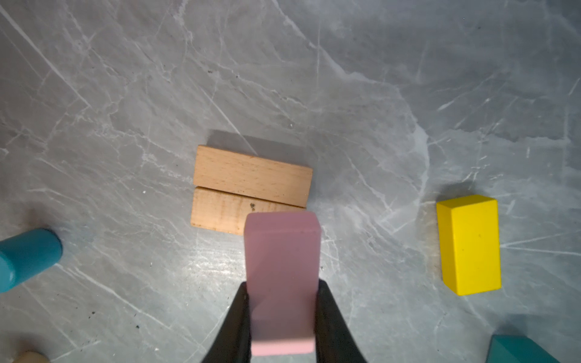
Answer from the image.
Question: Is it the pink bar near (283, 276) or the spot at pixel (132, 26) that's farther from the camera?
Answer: The spot at pixel (132, 26)

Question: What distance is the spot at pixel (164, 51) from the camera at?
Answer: 13.5 cm

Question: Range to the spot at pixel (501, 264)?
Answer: 15.3 cm

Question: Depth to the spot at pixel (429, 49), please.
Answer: 13.4 cm

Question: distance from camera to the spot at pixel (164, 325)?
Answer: 16.2 cm

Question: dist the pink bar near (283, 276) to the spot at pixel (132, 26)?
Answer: 17.1 cm

